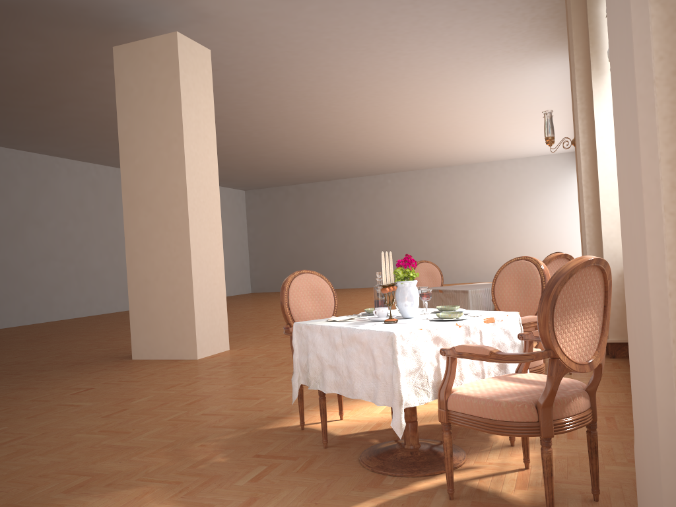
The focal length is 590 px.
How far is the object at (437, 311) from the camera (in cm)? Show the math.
Edge pixels: (431, 311), (465, 310)
Physical span ≈ 17.2 cm
Span in the image = √((465 − 431)² + (311 − 310)²) = 34 px
Depth = focal length × physical span / span in the image = 590 × 17.2 / 34 = 298.5 cm
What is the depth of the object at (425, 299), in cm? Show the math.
Edge pixels: (421, 286), (427, 313)
Physical span ≈ 13.6 cm
Span in the image = √((427 − 421)² + (313 − 286)²) = 28 px
Depth = focal length × physical span / span in the image = 590 × 13.6 / 28 = 286.6 cm
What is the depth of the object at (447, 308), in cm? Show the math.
Edge pixels: (436, 308), (459, 307)
Physical span ≈ 11.9 cm
Span in the image = √((459 − 436)² + (308 − 307)²) = 23 px
Depth = focal length × physical span / span in the image = 590 × 11.9 / 23 = 305.3 cm
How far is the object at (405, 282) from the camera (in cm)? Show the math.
Edge pixels: (406, 254), (406, 318)
Physical span ≈ 30.3 cm
Span in the image = 318 − 254 = 64 px
Depth = focal length × physical span / span in the image = 590 × 30.3 / 64 = 279.3 cm
